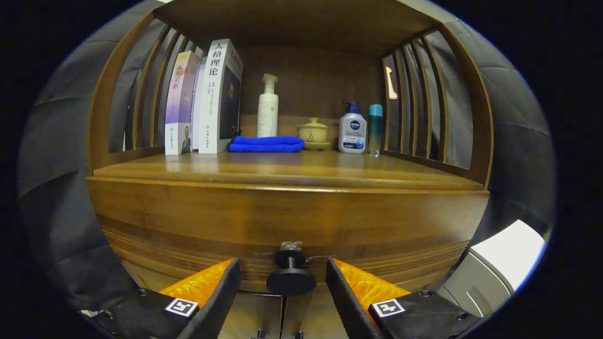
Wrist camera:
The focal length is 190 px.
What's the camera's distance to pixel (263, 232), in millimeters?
Roughly 138 millimeters.
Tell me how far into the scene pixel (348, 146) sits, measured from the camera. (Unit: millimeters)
Somewhere near 406 millimeters.
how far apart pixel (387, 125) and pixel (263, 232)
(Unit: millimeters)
My estimate is 475 millimeters.
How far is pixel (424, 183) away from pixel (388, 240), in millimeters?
Close to 71 millimeters.
